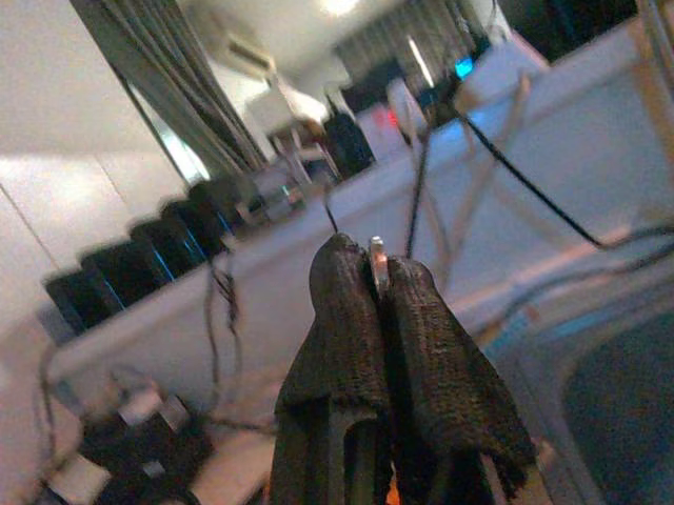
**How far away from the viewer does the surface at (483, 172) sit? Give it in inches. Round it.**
Approx. 17 inches

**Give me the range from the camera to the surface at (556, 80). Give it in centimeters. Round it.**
Approx. 41 centimeters

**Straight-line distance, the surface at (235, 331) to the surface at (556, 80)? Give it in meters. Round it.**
Approx. 0.47 meters

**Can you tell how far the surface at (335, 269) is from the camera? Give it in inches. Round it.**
Approx. 3 inches

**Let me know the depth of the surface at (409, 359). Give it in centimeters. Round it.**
Approx. 7 centimeters

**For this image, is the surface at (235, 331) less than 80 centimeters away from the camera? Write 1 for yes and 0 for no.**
1

